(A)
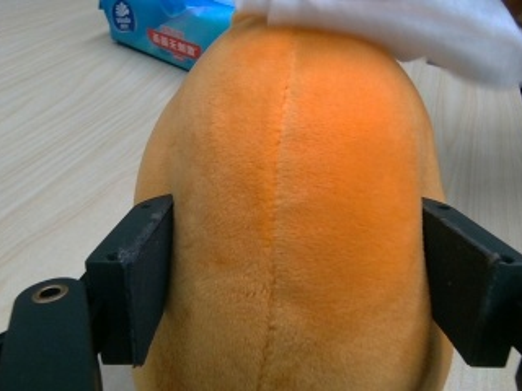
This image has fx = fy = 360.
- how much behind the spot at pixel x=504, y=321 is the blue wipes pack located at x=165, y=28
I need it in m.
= 0.232
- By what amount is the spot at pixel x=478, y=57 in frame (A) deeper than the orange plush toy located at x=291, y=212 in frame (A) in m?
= 0.042
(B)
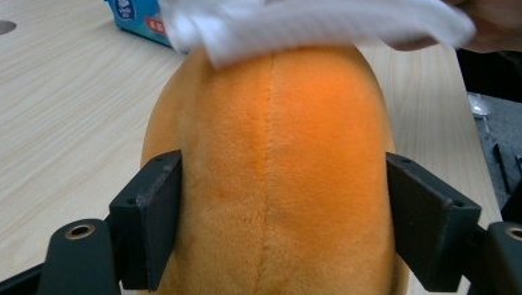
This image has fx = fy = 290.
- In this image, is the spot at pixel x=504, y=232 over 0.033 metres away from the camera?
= yep
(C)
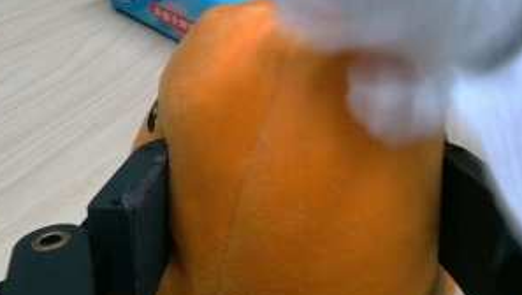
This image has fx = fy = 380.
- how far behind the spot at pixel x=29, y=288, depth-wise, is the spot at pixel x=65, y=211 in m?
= 0.144
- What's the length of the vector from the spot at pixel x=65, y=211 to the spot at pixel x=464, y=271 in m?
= 0.187
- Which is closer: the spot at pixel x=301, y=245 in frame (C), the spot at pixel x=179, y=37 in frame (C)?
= spot at pixel x=301, y=245 in frame (C)
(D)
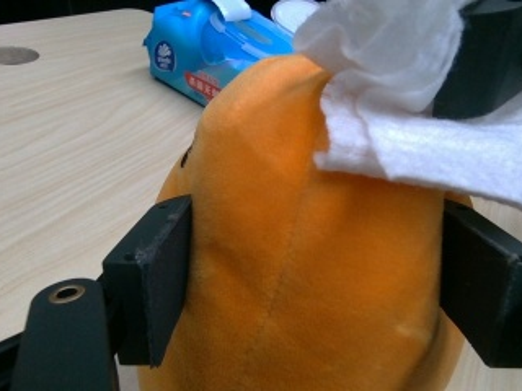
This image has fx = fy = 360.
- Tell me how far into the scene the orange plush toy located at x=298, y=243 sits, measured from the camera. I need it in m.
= 0.072
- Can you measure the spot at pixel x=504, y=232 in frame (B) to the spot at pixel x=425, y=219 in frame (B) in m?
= 0.015
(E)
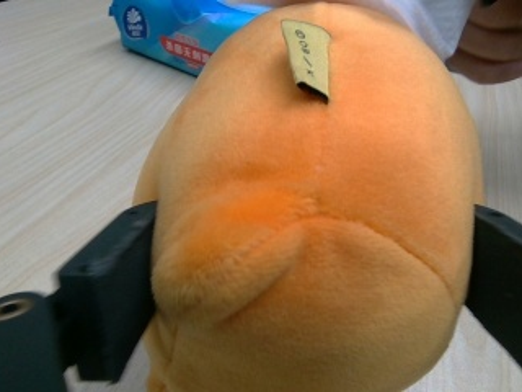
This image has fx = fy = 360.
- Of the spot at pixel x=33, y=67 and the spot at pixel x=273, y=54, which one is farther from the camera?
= spot at pixel x=33, y=67
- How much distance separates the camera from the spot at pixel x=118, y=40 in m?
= 0.370
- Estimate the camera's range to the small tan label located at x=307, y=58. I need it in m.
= 0.071
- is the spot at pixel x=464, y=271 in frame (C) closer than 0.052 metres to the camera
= nope
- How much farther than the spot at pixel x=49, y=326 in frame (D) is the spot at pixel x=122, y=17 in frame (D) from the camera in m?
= 0.464
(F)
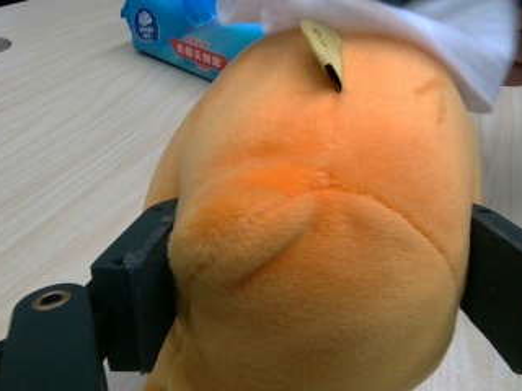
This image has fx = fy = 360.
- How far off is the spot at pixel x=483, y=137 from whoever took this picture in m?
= 0.274
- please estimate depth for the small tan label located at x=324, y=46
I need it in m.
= 0.071
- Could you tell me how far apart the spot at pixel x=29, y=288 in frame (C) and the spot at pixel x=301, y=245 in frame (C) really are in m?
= 0.045
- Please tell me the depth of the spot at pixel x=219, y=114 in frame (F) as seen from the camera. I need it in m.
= 0.074
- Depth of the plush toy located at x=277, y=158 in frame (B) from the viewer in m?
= 0.073
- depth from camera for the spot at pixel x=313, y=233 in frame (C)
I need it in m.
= 0.073
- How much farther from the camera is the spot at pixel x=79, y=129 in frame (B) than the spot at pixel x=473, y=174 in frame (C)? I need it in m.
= 0.141
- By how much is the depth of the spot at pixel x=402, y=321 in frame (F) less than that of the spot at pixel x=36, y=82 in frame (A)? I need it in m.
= 0.231
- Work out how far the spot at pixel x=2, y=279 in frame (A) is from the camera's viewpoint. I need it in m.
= 0.162
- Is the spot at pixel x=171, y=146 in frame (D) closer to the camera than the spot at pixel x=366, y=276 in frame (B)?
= nope
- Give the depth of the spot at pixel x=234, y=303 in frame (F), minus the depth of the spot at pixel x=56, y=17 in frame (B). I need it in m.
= -0.298
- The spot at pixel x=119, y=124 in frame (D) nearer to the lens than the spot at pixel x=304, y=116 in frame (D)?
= nope
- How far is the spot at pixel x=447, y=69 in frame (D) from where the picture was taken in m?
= 0.072
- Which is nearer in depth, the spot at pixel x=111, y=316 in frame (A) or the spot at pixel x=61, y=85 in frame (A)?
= spot at pixel x=111, y=316 in frame (A)
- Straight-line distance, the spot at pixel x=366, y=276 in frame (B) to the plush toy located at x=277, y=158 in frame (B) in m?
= 0.037
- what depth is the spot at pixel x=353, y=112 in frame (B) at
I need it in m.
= 0.080
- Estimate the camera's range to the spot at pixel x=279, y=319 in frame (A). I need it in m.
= 0.067
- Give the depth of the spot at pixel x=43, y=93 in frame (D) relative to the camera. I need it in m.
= 0.320
